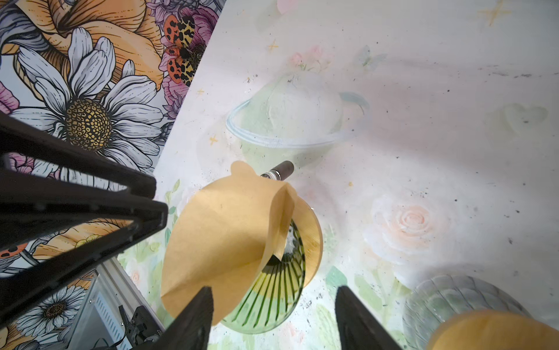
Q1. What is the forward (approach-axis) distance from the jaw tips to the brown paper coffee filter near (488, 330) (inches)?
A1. About 0.6 in.

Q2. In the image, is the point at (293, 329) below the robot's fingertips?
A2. Yes.

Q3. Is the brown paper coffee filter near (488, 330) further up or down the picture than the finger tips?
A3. Down.

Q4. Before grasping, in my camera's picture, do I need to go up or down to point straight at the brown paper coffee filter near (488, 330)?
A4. Down.

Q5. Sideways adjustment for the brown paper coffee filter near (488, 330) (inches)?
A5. 5.8 in to the right.

